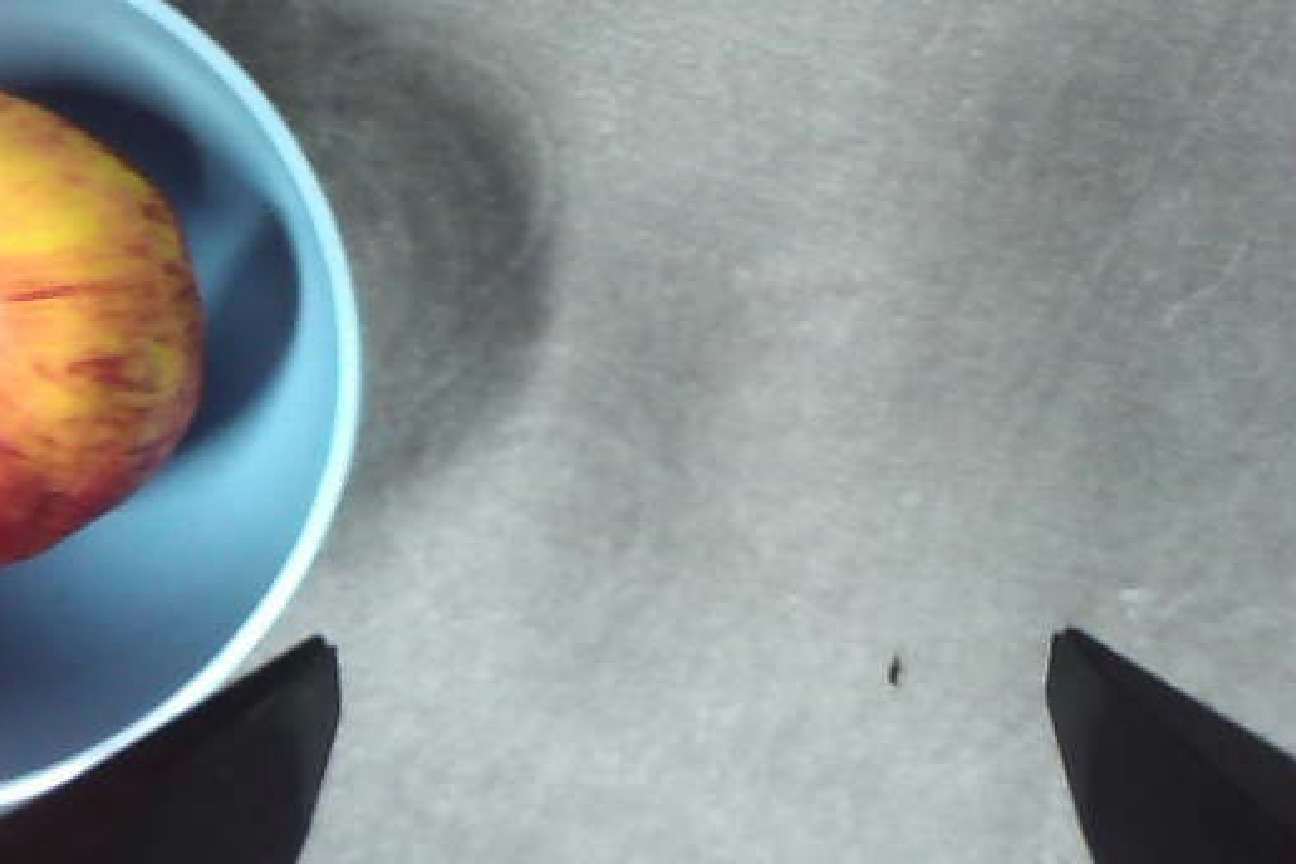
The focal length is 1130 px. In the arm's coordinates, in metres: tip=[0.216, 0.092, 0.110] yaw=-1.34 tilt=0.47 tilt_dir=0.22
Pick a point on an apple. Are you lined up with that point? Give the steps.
Apple: pixel (36, 300)
Going straight down, the gripper lands at: (691, 603)
Error right in the image: about -0.086 m
Error up in the image: about 0.043 m
Image right, in the arm's axes = (cos(yaw), sin(yaw)) = (cos(-1.34), sin(-1.34)) = (0.229, -0.973)
Image up, in the arm's axes = (-sin(yaw), cos(yaw)) = (0.973, 0.229)
Move = error right * image right + error up * image up = -0.086 * (0.229, -0.973) + 0.043 * (0.973, 0.229) = (0.022, 0.094) m
New position = tip + move = (0.216, 0.092) + (0.022, 0.094) = (0.238, 0.186) m
Length of the move = sqrt(0.022^2 + 0.094^2) = 0.097 m
Lined up (within 0.02 m)? 0.097 >= 0.02, so no
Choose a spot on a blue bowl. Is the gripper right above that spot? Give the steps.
Blue bowl: pixel (18, 671)
Going straight down, the gripper lands at: (691, 603)
Error right in the image: about -0.105 m
Error up in the image: about -0.008 m
Image right, in the arm's axes = (cos(yaw), sin(yaw)) = (cos(-1.34), sin(-1.34)) = (0.229, -0.973)
Image up, in the arm's axes = (-sin(yaw), cos(yaw)) = (0.973, 0.229)
Move = error right * image right + error up * image up = -0.105 * (0.229, -0.973) + (-0.008) * (0.973, 0.229) = (-0.032, 0.100) m
New position = tip + move = (0.216, 0.092) + (-0.032, 0.100) = (0.184, 0.192) m
Length of the move = sqrt((-0.032)^2 + 0.100^2) = 0.105 m
Lined up (within 0.02 m)? 0.105 >= 0.02, so no
